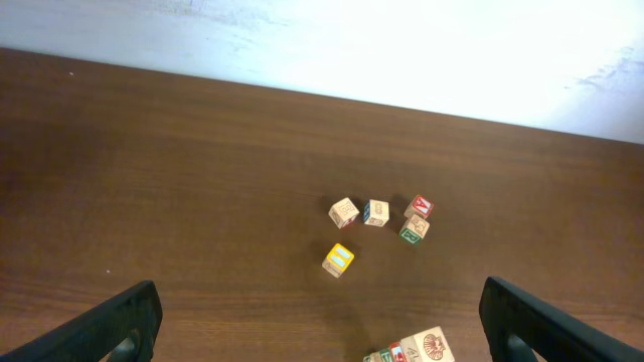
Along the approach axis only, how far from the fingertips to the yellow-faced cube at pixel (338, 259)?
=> 28.0 cm.
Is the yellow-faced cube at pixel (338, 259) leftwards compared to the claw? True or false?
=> False.
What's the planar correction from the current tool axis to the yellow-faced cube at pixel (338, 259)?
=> Right by 2.1 cm and down by 21.8 cm.
